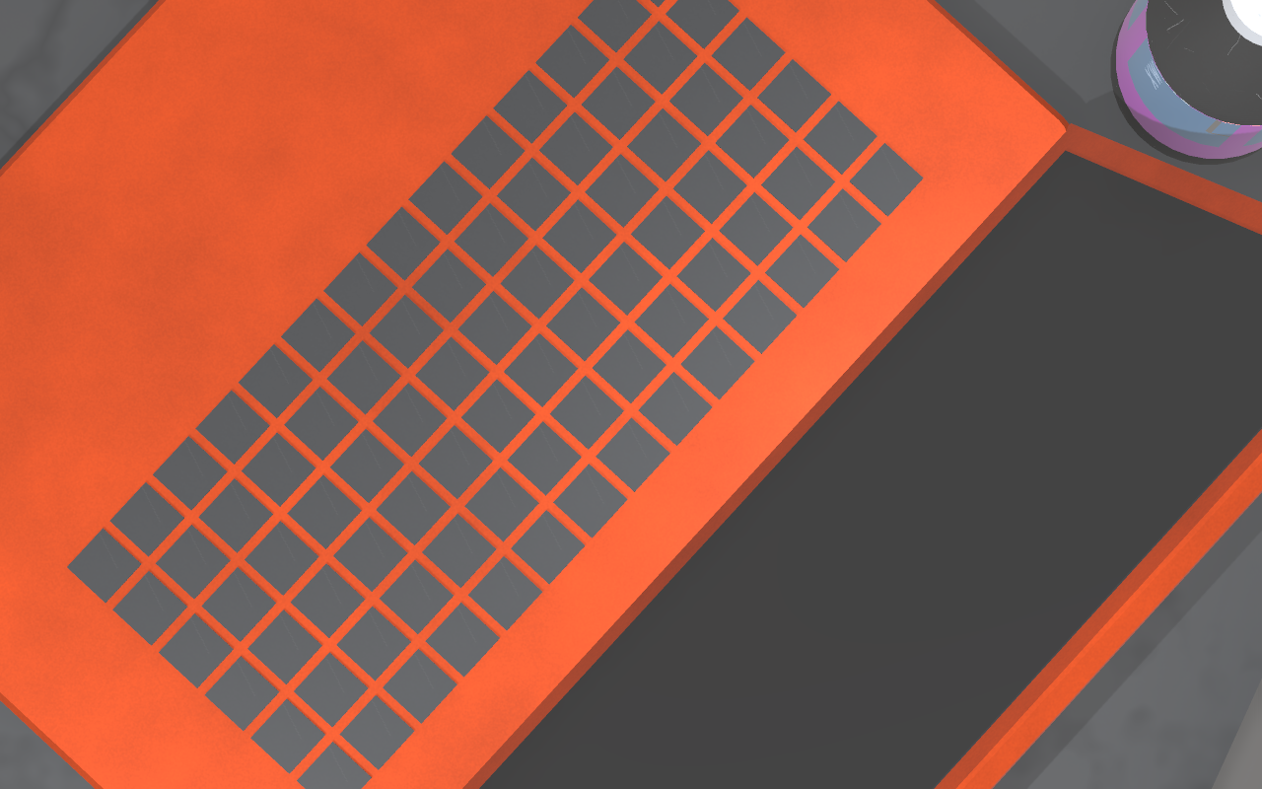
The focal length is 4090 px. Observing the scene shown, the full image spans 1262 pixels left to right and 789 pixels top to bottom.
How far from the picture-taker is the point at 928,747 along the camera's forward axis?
1.066m

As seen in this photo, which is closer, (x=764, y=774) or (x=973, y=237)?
(x=764, y=774)

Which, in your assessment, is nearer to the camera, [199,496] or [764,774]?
[764,774]

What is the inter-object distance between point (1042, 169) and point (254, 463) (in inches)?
10.04

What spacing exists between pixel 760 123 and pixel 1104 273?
0.433 ft

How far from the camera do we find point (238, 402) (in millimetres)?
1242

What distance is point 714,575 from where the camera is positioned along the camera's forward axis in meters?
1.212

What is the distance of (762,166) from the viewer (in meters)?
1.247

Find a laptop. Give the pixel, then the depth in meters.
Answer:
(595, 398), 1.242 meters

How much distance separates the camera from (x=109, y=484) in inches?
48.85

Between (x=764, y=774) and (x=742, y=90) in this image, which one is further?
(x=742, y=90)

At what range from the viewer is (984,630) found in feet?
3.561

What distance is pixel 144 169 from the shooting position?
1.248 meters

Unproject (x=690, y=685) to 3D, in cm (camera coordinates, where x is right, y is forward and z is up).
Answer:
(1.7, 117.7, -8.4)

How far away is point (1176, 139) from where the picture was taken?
48.33 inches

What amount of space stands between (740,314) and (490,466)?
8.9cm

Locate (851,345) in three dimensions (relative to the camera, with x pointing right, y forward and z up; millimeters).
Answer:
(67, 1244, 15)

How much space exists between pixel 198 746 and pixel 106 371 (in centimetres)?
11.7
